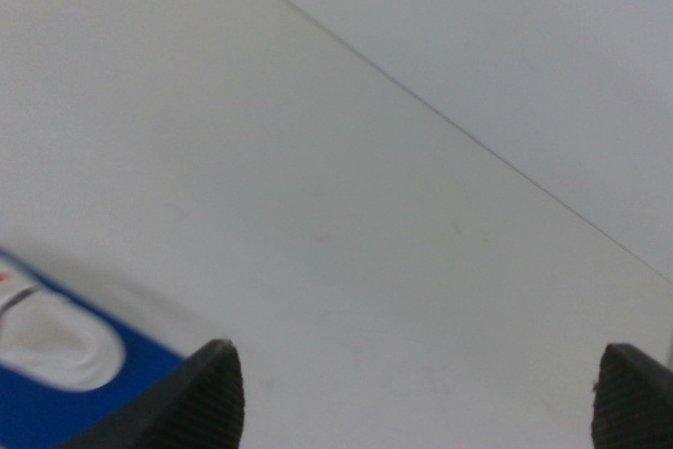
the shoe at [27, 322] lateral side relative to the gripper: Left.
the shoe at [27, 322] along-axis distance ahead of gripper: 22 cm.
